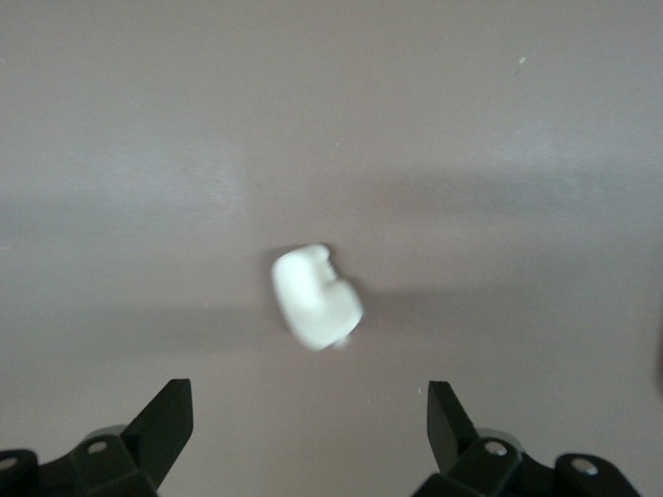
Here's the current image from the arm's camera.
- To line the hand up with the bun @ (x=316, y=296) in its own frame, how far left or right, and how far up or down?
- Left 0.3 centimetres, up 2.2 centimetres
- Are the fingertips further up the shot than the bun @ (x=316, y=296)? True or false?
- False
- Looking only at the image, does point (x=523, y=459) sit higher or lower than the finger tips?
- Lower
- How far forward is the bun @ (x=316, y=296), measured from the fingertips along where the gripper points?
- About 11.8 centimetres
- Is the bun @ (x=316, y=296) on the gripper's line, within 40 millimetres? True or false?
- True
